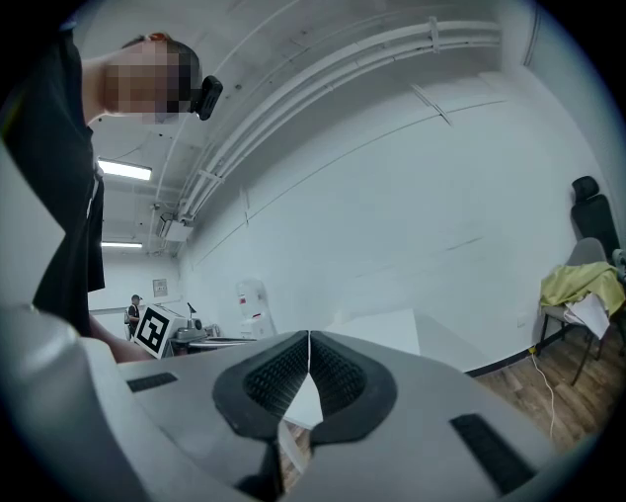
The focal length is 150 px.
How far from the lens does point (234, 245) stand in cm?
194.3

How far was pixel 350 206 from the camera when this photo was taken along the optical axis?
3.816ft

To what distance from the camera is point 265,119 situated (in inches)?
44.59

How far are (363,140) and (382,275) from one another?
1145mm

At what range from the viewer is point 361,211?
111.5 cm

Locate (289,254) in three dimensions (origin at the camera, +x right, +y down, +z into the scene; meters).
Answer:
(-0.228, 0.034, 1.448)

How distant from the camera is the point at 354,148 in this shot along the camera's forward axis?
114.0cm

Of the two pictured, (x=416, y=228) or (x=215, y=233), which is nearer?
(x=416, y=228)

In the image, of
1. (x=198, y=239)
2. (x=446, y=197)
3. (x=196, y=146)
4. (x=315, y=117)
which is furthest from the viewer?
(x=198, y=239)

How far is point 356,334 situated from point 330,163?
4.495 feet

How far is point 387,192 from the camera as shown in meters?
1.01

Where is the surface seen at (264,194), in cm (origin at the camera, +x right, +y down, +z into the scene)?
(-58.3, -68.0, 167.2)

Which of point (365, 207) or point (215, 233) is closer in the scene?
point (365, 207)

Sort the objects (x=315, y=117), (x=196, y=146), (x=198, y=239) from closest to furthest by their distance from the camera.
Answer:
(x=315, y=117), (x=196, y=146), (x=198, y=239)

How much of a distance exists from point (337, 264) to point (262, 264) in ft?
2.94

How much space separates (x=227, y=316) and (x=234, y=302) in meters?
0.38

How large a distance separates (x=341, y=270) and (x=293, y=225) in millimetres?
628

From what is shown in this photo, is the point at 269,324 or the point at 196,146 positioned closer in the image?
the point at 269,324

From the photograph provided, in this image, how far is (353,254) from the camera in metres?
1.14

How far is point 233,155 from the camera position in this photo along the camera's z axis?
1.37m

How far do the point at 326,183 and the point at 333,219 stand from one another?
0.35 meters

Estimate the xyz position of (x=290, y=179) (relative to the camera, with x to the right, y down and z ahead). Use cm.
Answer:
(-23.3, -75.4, 147.3)

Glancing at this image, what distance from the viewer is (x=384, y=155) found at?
39.97 inches
